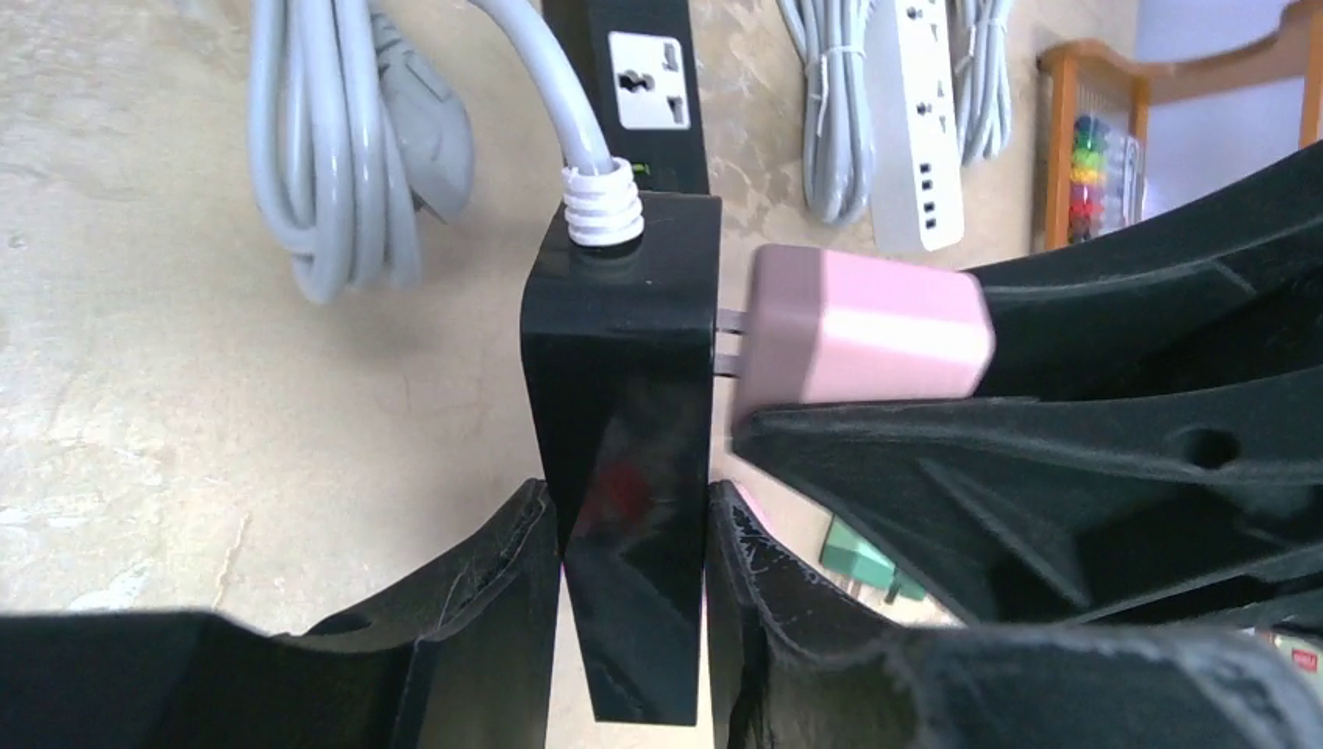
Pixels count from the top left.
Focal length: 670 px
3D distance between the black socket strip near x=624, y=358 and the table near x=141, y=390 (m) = 0.164
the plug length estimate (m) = 0.047
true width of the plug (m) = 0.029
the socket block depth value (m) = 0.113
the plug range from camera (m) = 0.123
